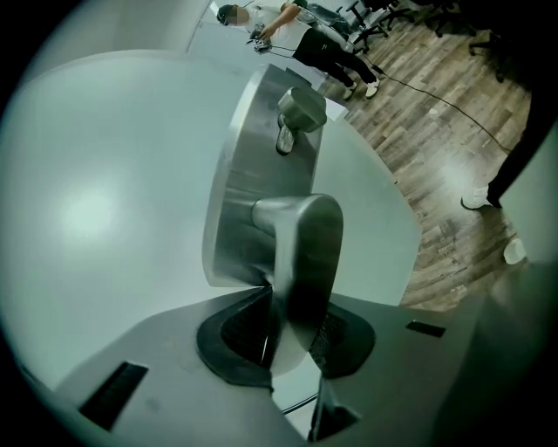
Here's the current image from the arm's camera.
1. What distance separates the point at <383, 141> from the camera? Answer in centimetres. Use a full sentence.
The range from the camera to the point at <383, 141> is 86.9cm.
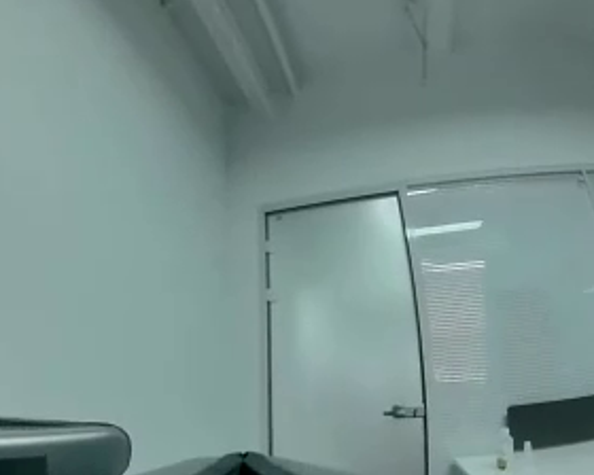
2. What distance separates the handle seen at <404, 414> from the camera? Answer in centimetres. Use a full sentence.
The range from the camera to the handle seen at <404, 414> is 153.4cm.
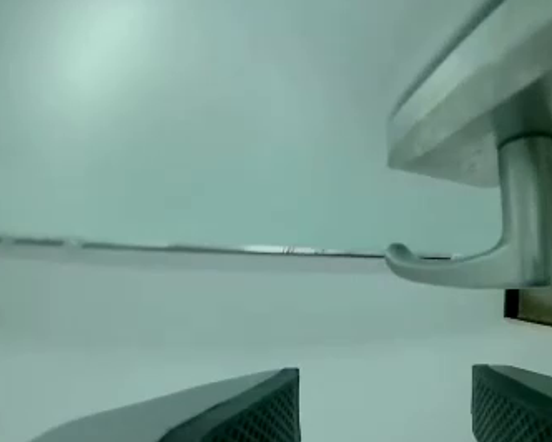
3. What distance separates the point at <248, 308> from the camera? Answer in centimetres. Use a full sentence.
The range from the camera to the point at <248, 308> is 73.1cm.
